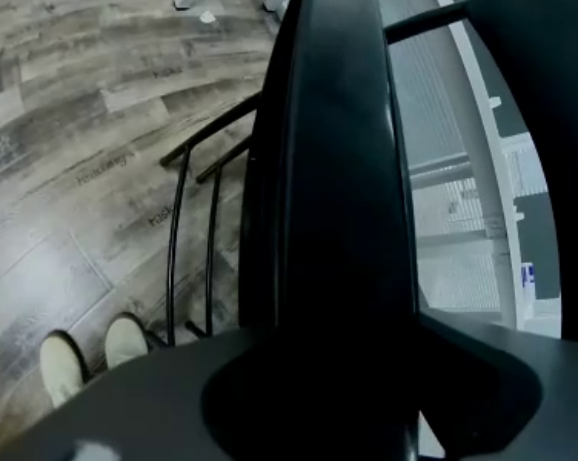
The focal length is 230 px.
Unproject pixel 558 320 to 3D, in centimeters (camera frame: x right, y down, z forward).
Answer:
(164.0, 68.5, 80.9)

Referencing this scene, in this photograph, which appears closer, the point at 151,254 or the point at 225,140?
the point at 151,254

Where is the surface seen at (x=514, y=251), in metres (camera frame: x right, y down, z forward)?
(0.517, 0.069, 0.380)

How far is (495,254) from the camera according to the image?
433 mm

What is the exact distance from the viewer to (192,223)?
0.720m

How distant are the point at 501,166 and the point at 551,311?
1.515m

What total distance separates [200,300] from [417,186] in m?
0.992

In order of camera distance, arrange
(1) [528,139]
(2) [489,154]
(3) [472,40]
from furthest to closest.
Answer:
1. (1) [528,139]
2. (3) [472,40]
3. (2) [489,154]

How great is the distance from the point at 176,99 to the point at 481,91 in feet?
2.750

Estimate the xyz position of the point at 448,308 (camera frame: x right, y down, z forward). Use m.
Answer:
(1.172, 0.649, 1.477)

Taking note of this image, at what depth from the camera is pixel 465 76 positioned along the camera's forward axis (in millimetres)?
266

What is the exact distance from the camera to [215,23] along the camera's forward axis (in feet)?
2.460

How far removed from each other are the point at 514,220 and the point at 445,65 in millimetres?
366

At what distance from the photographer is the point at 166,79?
662 mm

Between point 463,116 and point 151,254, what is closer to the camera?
point 463,116

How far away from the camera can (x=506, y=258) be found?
415 millimetres

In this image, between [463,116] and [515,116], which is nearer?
[463,116]

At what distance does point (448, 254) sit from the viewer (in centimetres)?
52.7

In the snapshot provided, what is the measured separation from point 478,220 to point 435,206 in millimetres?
241

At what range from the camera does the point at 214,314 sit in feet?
2.408

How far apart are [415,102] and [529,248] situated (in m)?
0.960

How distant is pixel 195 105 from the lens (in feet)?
2.389

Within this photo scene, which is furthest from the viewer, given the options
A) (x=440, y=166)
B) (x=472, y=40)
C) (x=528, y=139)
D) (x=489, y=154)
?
(x=440, y=166)
